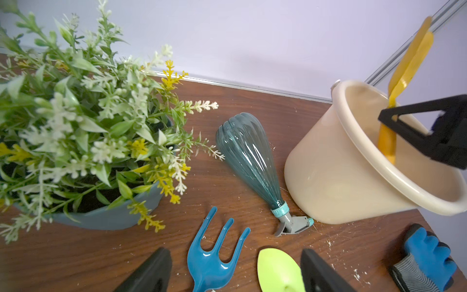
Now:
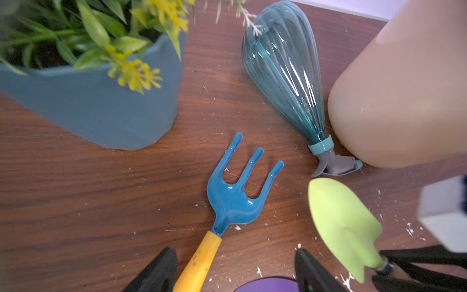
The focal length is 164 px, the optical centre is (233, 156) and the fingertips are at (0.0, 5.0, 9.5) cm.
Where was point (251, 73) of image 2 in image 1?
[223, 154]
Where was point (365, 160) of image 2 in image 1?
[315, 217]
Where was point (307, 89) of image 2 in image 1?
[264, 169]
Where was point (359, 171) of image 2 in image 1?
[312, 227]
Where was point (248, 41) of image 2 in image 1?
[220, 134]
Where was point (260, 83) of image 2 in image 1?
[230, 163]
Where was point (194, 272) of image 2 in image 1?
out of view
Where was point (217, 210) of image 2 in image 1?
[195, 278]
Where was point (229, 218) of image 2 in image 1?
[206, 284]
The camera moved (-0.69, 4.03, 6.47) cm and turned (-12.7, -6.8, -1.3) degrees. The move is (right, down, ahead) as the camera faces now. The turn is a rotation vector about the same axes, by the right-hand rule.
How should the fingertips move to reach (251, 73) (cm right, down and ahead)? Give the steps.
Same point in image 1: (223, 154)
Lens distortion: small, but non-square pixels can throw off triangulation
Depth by eye ≈ 22.7 cm
Right of the camera ≈ 2.5 cm
Down from the camera ≈ -10.9 cm
Offset = (right, down, depth) - fingertips = (2.5, -10.9, 22.7) - (0.0, 5.0, 9.5) = (2.5, -15.9, 13.2) cm
Would closing now pinch that exact spot? no
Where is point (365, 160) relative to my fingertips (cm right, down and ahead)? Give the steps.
Same point in image 1: (315, 217)
Lens distortion: small
With the camera's turn undone = (315, 217) rotated by (12.7, 6.8, 1.3) degrees = (334, 183)
Parallax in x = 334 - 365 = -31 px
Pixels from centre = 334 - 233 = 101 px
Depth = (focal length * move right - pixels from centre * move ahead) / parallax = (164 * (-0.69) - 101 * 6.47) / (-31) = (-113.16 - 653.47) / (-31) = -766.63 / (-31) = 24.7 cm
Right of the camera ≈ 20.0 cm
Down from the camera ≈ 0.4 cm
Offset = (right, down, depth) - fingertips = (20.0, 0.4, 24.7) - (0.0, 5.0, 9.5) = (20.0, -4.6, 15.2) cm
Would closing now pinch that exact spot? no
